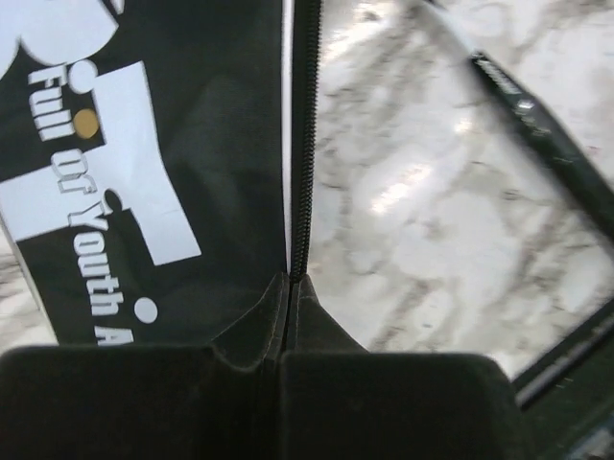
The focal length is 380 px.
What's the depth of pixel <143, 249> in this frame?
8.2 inches
Pixel <79, 326> is how far from the camera?
8.8 inches
How far does the camera sit from pixel <539, 29>?
9.6 inches
Please compute the straight-line distance between pixel <411, 341> and pixel <485, 254>.
3.3 inches
Estimate the distance that separates pixel <79, 326> and pixel <143, 249>.
2.6 inches
please estimate depth for pixel <485, 254>
10.6 inches
